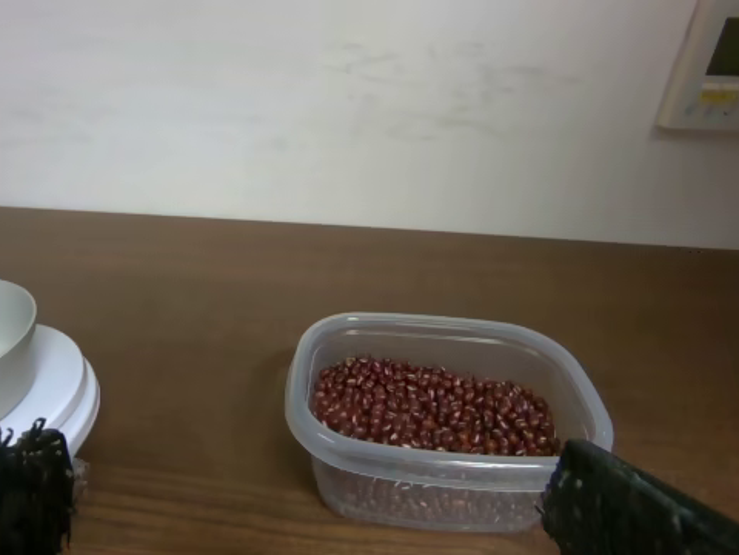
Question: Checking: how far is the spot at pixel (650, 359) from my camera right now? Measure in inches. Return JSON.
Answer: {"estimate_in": 17.1}

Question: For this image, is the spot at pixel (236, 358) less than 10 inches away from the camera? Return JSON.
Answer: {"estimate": false}

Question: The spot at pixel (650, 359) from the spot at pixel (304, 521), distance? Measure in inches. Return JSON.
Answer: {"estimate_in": 12.6}

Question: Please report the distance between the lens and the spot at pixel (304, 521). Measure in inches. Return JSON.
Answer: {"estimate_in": 10.6}

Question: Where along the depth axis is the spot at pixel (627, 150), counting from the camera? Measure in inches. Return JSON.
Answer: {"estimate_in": 23.2}

